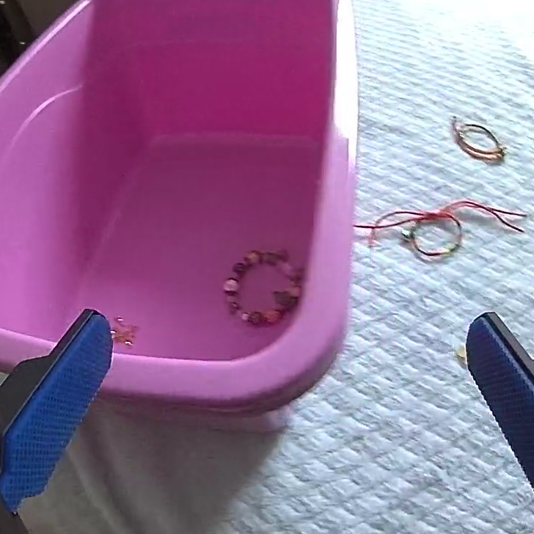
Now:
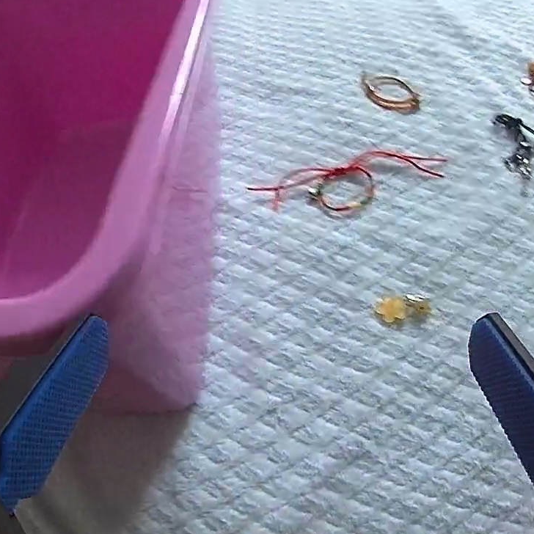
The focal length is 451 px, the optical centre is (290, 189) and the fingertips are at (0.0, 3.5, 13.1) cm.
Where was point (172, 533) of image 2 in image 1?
out of view
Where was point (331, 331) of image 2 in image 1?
[417, 368]
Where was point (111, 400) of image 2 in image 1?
[203, 417]
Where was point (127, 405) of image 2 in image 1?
[220, 423]
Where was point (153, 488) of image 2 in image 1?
[238, 501]
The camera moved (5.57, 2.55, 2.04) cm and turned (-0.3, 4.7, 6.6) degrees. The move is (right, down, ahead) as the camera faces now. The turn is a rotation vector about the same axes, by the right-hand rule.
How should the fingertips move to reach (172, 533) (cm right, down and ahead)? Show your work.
In image 1: out of view, so can't triangulate
Depth ~ 20.9 cm
Right of the camera ~ -7.3 cm
Down from the camera ~ 21.1 cm
Offset = (right, down, depth) - fingertips = (-7.3, 21.1, 20.9) - (0.0, 3.5, 13.1) = (-7.3, 17.6, 7.8) cm
Is that point where the fingertips would close? no
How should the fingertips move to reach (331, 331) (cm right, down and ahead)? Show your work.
In image 1: (417, 368)
Lens distortion: too large to triangulate
Depth ~ 29.5 cm
Right of the camera ~ 2.8 cm
Down from the camera ~ 9.7 cm
Offset = (right, down, depth) - fingertips = (2.8, 9.7, 29.5) - (0.0, 3.5, 13.1) = (2.8, 6.2, 16.4) cm
Is that point where the fingertips would close? no
